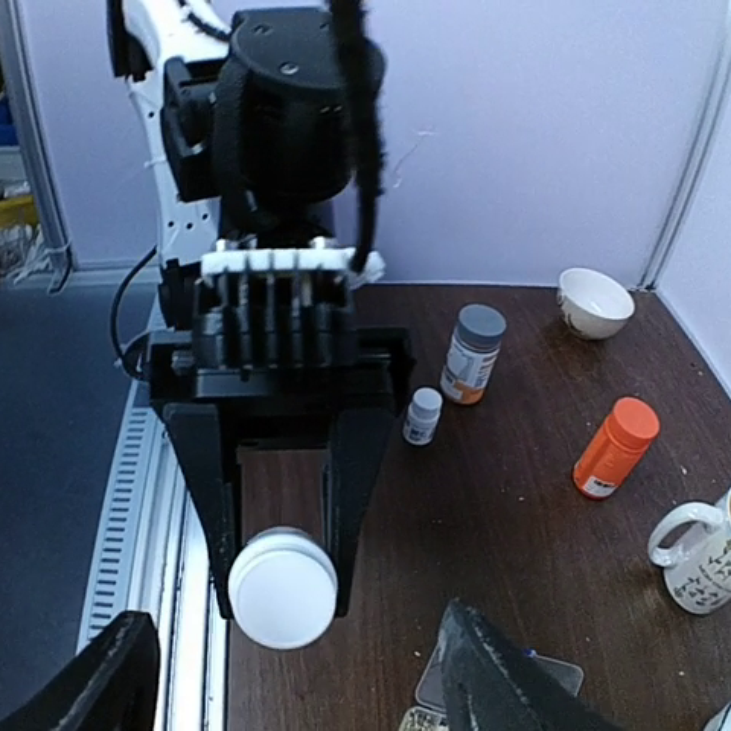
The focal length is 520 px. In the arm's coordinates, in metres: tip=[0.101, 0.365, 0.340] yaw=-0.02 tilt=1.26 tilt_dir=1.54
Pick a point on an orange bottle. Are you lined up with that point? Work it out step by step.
Orange bottle: at (626, 434)
Going straight down, the gripper lands: below the image
Offset right in the image ≈ 0.312 m
Offset up in the image ≈ 0.222 m
Image right, in the arm's axes = (cos(yaw), sin(yaw)) = (cos(-0.02), sin(-0.02)) = (1.000, -0.020)
Image up, in the arm's axes = (-sin(yaw), cos(yaw)) = (0.020, 1.000)
Move = offset right × image right + offset up × image up = 0.312 × (1.000, -0.020) + 0.222 × (0.020, 1.000) = (0.316, 0.216) m
Goal = tip + move = (0.101, 0.365) + (0.316, 0.216) = (0.417, 0.581) m
Distance to move = √(0.316² + 0.216²) = 0.383 m
Lined up (within 0.02 m)? 0.383 ≥ 0.02, so no
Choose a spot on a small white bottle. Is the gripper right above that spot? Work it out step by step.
Small white bottle: at (427, 399)
Going straight down, the gripper lands: below the image
Offset right in the image ≈ 0.137 m
Offset up in the image ≈ 0.314 m
Image right, in the arm's axes = (cos(yaw), sin(yaw)) = (cos(-0.02), sin(-0.02)) = (1.000, -0.020)
Image up, in the arm's axes = (-sin(yaw), cos(yaw)) = (0.020, 1.000)
Move = offset right × image right + offset up × image up = 0.137 × (1.000, -0.020) + 0.314 × (0.020, 1.000) = (0.143, 0.311) m
Goal = tip + move = (0.101, 0.365) + (0.143, 0.311) = (0.244, 0.676) m
Distance to move = √(0.143² + 0.311²) = 0.342 m
Lined up (within 0.02 m)? 0.342 ≥ 0.02, so no
